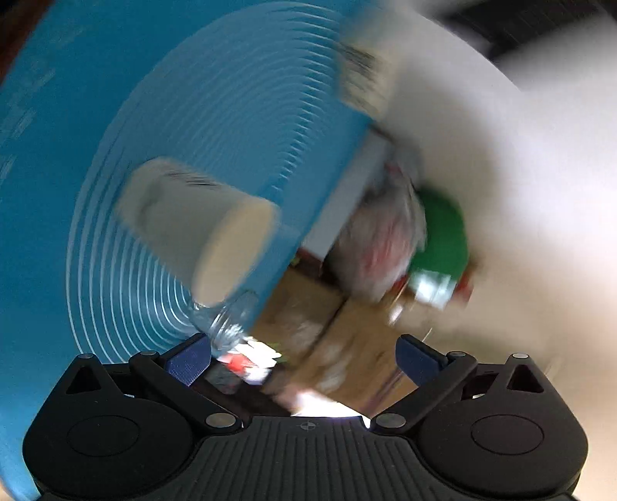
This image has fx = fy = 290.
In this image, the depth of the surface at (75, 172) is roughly 10 centimeters.
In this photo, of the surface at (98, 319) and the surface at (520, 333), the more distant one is the surface at (520, 333).
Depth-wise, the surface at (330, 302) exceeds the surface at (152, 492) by 74 centimeters.
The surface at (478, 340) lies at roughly 141 centimeters from the camera.
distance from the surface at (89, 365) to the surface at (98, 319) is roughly 13 centimeters
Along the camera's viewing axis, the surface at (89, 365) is 7 centimeters out.
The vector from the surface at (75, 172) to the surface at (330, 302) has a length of 71 centimeters.
